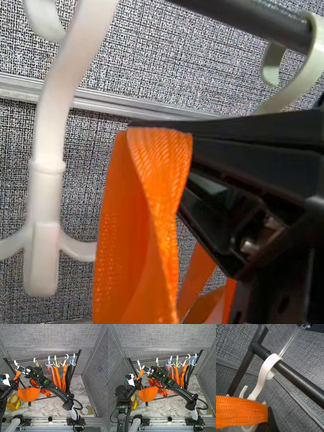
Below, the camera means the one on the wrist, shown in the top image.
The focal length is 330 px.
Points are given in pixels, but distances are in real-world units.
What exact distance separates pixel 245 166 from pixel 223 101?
654 mm

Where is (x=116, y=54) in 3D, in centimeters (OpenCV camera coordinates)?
(-8.5, -17.5, 60.8)

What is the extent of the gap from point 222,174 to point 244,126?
1.8 cm

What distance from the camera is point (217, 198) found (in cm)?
15.1

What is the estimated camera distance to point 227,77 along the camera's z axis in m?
0.738

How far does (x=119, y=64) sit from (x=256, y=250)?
0.532m

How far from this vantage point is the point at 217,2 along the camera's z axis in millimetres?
150

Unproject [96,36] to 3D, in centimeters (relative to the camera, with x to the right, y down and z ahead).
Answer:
(-1.9, -3.2, 9.6)

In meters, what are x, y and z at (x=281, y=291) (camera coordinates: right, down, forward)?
(0.043, 0.046, 0.125)

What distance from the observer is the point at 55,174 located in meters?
0.101

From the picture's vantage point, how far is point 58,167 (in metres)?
0.102

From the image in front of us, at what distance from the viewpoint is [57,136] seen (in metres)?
0.101

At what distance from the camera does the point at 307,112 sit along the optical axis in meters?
0.129

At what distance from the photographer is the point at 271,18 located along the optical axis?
6.73 inches

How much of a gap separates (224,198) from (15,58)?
1.582ft

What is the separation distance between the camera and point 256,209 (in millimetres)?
127
